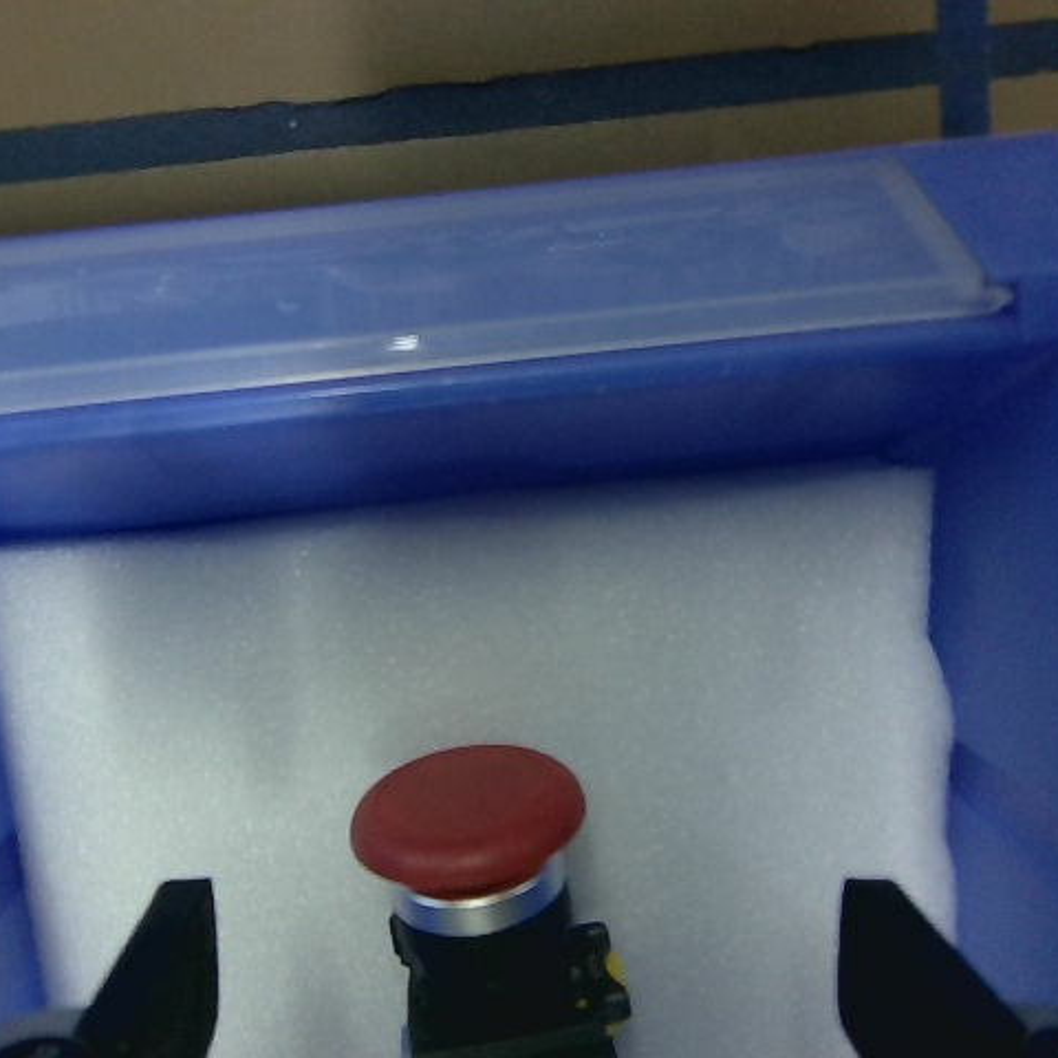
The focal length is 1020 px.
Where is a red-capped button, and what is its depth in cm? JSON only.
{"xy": [468, 821], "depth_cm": 15.8}
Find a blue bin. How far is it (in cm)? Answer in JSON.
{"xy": [940, 307], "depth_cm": 14.0}
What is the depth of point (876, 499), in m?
0.18
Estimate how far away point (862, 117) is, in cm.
20.0
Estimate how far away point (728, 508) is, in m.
0.18
